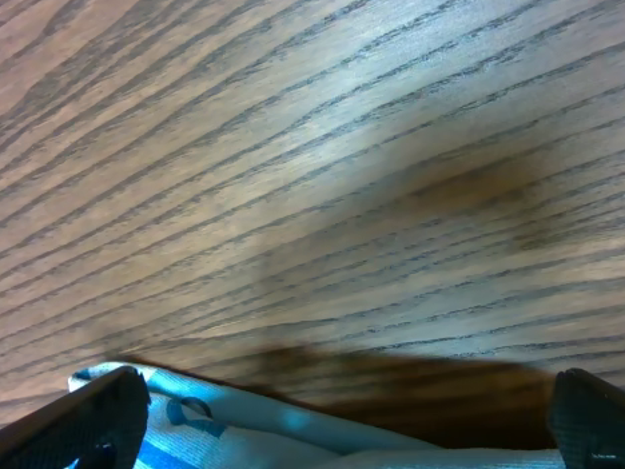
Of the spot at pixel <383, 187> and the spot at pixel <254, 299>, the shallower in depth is the spot at pixel <383, 187>.
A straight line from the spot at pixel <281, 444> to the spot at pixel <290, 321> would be 4cm long.
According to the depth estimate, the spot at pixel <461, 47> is 12cm from the camera.
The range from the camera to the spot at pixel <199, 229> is 15cm.
